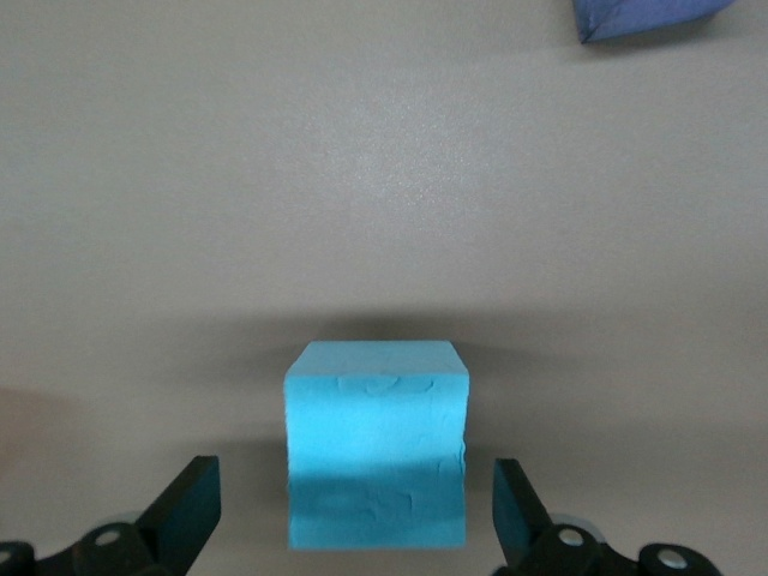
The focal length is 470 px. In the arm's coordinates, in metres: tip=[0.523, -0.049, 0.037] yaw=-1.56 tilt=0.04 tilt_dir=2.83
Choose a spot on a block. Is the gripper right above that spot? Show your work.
Block: pixel (375, 408)
Where the gripper would land: (358, 469)
Gap right in the picture ≈ 0.007 m
Gap up in the picture ≈ 0.029 m
Picture right, in the arm's axes = (cos(yaw), sin(yaw)) = (cos(-1.56), sin(-1.56)) = (0.011, -1.000)
Picture up, in the arm's axes = (-sin(yaw), cos(yaw)) = (1.000, 0.011)
Move = gap right × picture right + gap up × picture up = 0.007 × (0.011, -1.000) + 0.029 × (1.000, 0.011) = (0.029, -0.007) m
New position = tip + move = (0.523, -0.049) + (0.029, -0.007) = (0.552, -0.056) m
Distance to move = √(0.029² + (-0.007)²) = 0.030 m
Lined up (within 0.02 m)? 0.030 ≥ 0.02, so no
